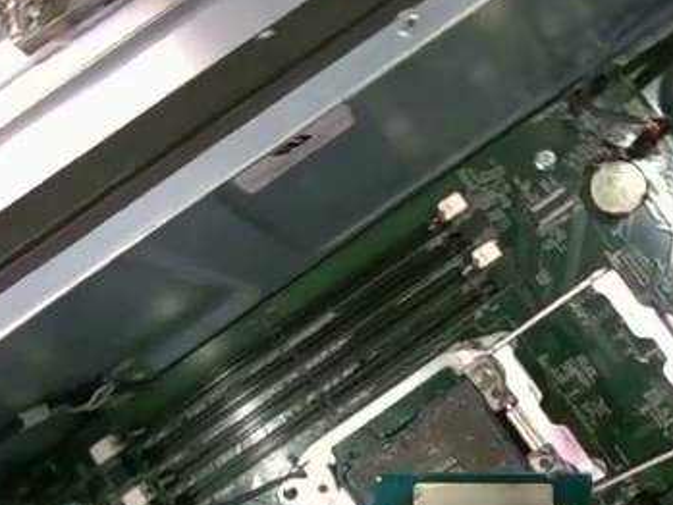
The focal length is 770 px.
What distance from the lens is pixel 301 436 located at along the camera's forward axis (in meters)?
0.278

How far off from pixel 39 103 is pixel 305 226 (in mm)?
159

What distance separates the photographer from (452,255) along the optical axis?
27.4 cm

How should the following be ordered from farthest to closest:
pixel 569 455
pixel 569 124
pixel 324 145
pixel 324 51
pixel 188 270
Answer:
pixel 569 124 > pixel 569 455 > pixel 188 270 > pixel 324 145 > pixel 324 51

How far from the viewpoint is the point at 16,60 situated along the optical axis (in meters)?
0.343

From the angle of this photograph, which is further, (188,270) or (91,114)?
(91,114)

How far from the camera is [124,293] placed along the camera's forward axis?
0.204 m

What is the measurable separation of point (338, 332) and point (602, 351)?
0.314 ft

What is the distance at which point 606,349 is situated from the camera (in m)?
0.265

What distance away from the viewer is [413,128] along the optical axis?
0.217m

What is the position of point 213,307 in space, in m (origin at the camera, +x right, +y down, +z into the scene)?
(-0.042, 0.019, 0.272)

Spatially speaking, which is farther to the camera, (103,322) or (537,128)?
(537,128)

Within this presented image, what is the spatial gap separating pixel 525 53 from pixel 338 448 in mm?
149

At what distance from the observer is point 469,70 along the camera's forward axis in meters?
0.202

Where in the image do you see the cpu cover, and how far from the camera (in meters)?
(662,338), 0.263 meters

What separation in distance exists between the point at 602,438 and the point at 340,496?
0.315 feet

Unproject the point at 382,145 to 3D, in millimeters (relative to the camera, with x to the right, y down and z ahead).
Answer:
(13, -30, 216)

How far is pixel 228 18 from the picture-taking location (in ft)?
1.086
